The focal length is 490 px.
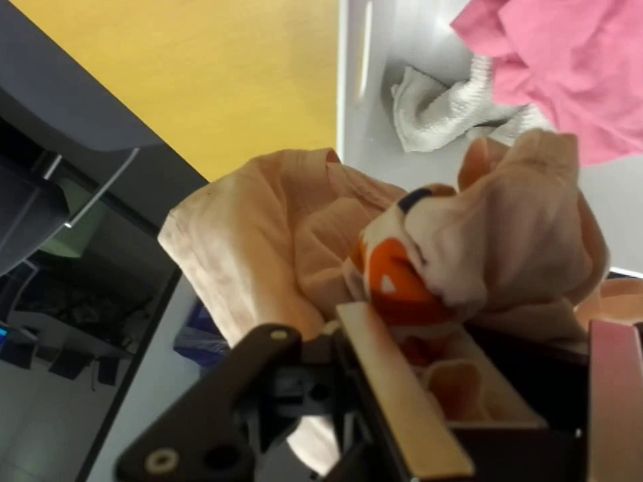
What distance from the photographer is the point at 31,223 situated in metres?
1.274

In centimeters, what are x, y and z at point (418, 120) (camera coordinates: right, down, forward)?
(10.0, -12.4, 50.7)

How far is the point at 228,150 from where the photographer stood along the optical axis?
79.9 cm

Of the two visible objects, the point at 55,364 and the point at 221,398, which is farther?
the point at 55,364

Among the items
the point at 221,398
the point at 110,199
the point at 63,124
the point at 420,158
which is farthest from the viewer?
the point at 110,199

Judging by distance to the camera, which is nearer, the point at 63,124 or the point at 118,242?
the point at 63,124

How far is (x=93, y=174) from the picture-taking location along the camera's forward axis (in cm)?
321.9

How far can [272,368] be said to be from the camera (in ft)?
0.364

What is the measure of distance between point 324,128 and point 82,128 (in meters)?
0.878

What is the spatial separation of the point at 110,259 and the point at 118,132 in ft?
11.309

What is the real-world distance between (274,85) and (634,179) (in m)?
0.429

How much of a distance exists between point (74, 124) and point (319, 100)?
0.916 meters

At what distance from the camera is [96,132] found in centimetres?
127.6

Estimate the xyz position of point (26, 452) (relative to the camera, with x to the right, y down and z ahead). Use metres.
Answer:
(-2.574, 1.851, 4.255)

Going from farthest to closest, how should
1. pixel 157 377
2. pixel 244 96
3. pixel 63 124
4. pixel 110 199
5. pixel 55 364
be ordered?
pixel 55 364, pixel 157 377, pixel 110 199, pixel 63 124, pixel 244 96

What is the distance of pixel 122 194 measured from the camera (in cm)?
350.0

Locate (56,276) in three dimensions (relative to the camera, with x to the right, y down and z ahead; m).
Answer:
(-2.587, 0.351, 4.773)

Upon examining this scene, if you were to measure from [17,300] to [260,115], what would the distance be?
4717 millimetres

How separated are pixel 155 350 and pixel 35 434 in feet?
4.670

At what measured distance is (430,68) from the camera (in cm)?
51.9

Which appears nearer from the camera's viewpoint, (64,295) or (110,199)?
(110,199)

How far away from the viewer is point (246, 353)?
4.40 inches

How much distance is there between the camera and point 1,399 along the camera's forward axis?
4.249 m
